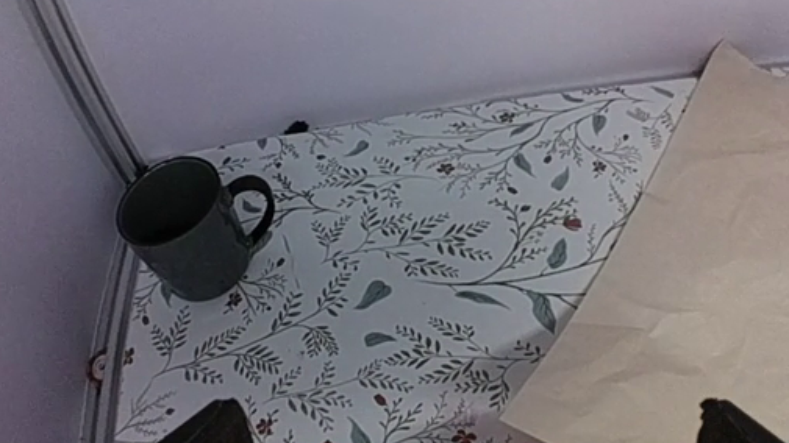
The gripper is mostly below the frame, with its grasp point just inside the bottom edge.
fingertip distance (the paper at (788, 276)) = 40 cm
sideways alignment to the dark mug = left: 24 cm
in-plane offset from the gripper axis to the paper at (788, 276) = right: 27 cm, down: 16 cm
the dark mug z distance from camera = 40 cm
